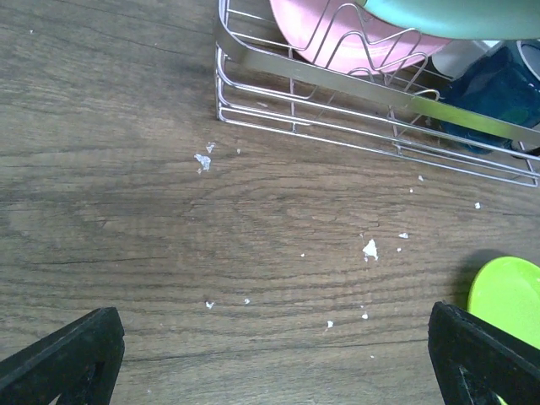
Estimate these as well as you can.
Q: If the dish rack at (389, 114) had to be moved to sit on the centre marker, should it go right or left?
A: Left.
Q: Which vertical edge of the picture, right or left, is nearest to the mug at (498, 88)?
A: Right.
